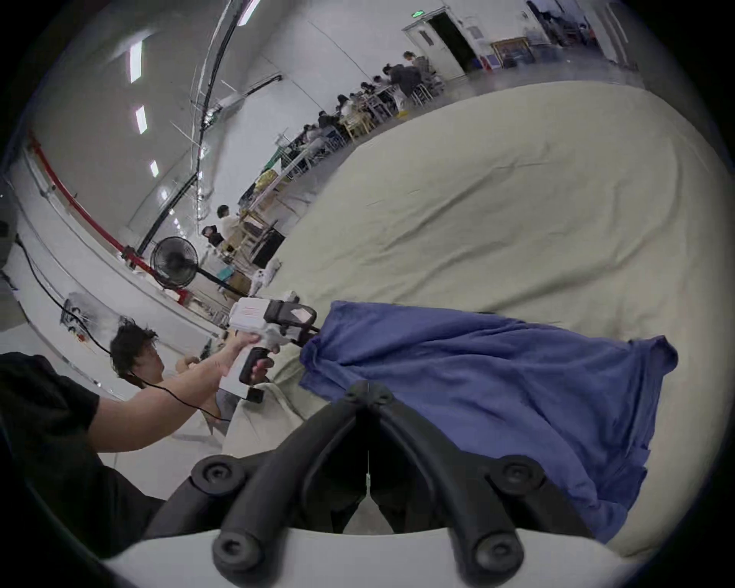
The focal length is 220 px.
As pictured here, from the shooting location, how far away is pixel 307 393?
1.287 feet

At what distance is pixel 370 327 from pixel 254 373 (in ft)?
0.78

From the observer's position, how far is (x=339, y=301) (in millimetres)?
443

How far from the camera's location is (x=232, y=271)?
2798 millimetres

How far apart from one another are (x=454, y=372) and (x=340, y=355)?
0.20 meters

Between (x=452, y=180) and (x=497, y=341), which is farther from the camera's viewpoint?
(x=452, y=180)

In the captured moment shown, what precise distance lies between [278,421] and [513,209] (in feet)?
1.91

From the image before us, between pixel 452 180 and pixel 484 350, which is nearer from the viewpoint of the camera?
pixel 484 350

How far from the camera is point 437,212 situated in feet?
1.39

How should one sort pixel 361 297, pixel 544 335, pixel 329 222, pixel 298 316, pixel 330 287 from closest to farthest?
pixel 544 335 < pixel 298 316 < pixel 361 297 < pixel 330 287 < pixel 329 222

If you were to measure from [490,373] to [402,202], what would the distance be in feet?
1.51

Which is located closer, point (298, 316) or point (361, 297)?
point (298, 316)

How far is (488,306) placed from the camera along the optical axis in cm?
25.9

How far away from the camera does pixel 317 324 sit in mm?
481

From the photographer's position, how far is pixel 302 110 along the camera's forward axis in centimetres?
655.1

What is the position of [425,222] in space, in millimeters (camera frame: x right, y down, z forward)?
(121, -152, 433)

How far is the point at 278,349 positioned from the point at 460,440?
0.35m

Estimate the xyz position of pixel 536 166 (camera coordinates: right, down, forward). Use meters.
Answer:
(0.347, -0.263, 0.306)

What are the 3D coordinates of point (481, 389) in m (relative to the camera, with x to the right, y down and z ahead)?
(0.130, 0.108, 0.211)

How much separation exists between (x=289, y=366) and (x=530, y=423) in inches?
18.67

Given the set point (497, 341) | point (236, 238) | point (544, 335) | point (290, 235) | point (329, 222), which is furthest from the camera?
point (236, 238)

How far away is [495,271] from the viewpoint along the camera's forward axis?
27.6 cm

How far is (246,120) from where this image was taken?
637.0cm
